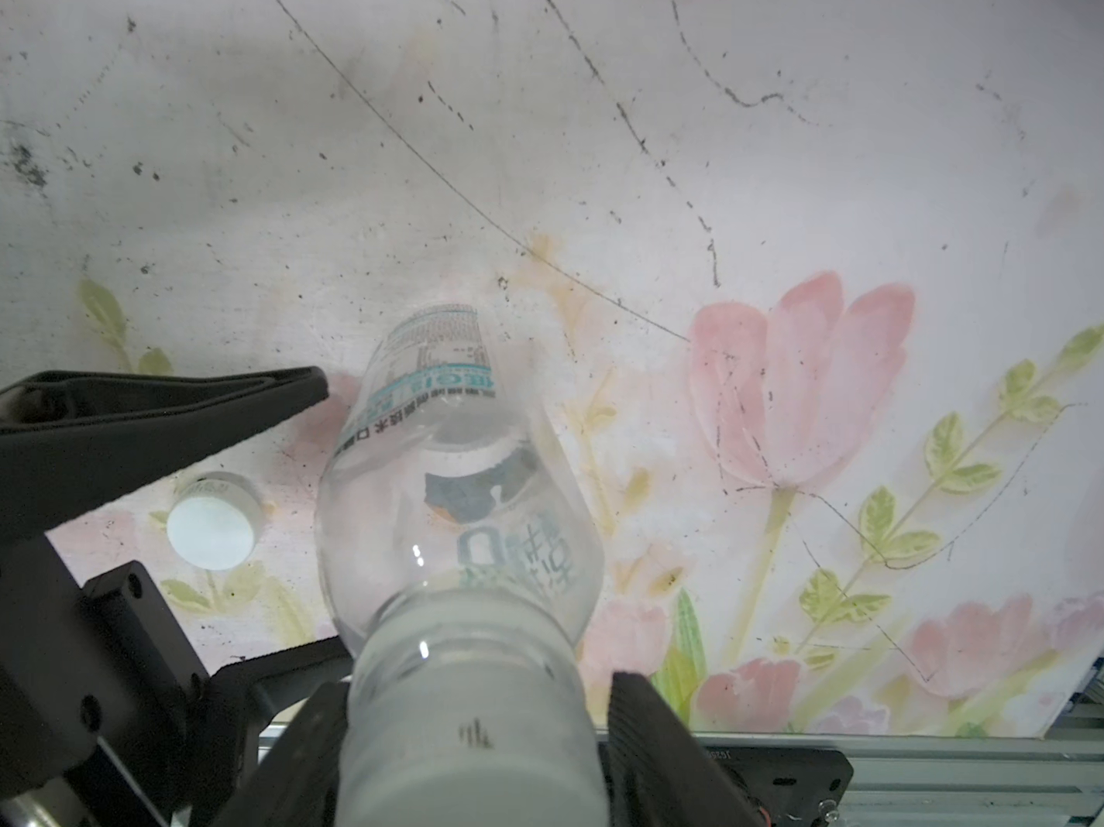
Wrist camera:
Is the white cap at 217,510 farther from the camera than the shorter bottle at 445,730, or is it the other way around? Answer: the white cap
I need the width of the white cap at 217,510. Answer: 38 mm
